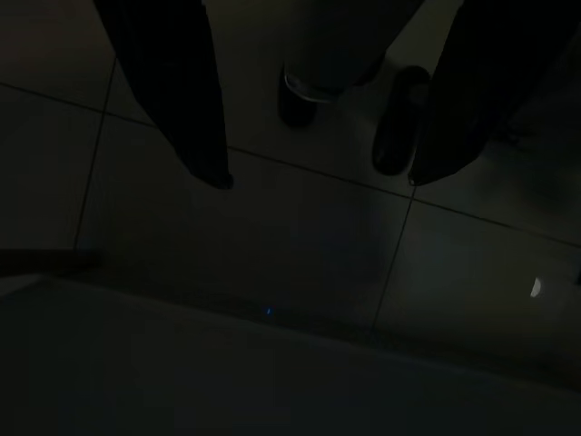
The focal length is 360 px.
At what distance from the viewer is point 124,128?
0.65 metres

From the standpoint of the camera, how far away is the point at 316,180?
0.67 meters

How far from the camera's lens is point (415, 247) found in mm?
705

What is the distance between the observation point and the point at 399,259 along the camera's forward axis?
707 millimetres

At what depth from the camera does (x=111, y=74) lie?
63.9 cm

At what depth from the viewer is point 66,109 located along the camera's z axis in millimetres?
644

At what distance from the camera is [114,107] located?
2.114 ft

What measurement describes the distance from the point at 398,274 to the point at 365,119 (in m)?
0.31

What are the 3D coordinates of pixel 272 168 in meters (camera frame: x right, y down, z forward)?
(-0.033, -0.102, 0.663)

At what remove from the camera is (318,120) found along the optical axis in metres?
0.65

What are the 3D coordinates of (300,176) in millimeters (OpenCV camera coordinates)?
(19, -88, 668)

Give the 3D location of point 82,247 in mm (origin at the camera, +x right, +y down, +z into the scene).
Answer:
(-394, 44, 675)

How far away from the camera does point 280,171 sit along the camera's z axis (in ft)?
2.18

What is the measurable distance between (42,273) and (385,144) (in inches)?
23.48
